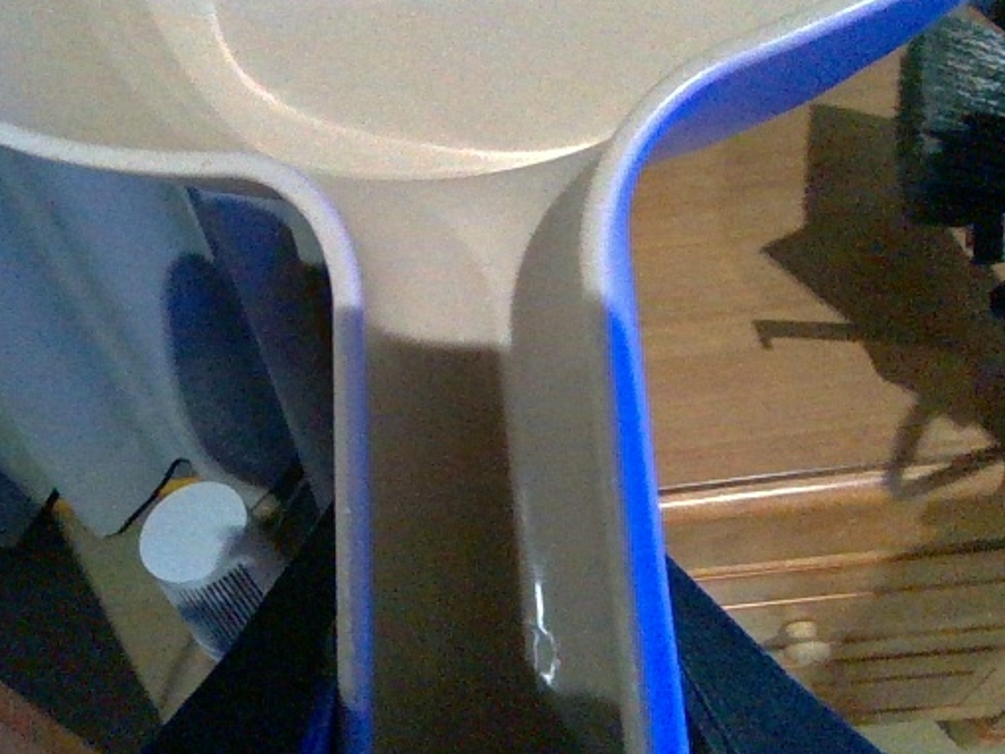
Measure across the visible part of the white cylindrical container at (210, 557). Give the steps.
Real size ≈ 10.4 cm
Opposite edges: (168, 595), (260, 530)
Size in the image = √((260 − 168)² + (595 − 530)²) = 113 px
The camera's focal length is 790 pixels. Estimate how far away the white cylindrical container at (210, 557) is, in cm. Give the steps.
Distance = focal length × real size ÷ size in the image = 790 × 10.4 ÷ 113 = 72.7 cm
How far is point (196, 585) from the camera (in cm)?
73.9
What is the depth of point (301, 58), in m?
0.178
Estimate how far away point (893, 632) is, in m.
0.462
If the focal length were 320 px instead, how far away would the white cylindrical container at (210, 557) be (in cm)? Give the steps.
Distance = focal length × real size ÷ size in the image = 320 × 10.4 ÷ 113 = 29.5 cm
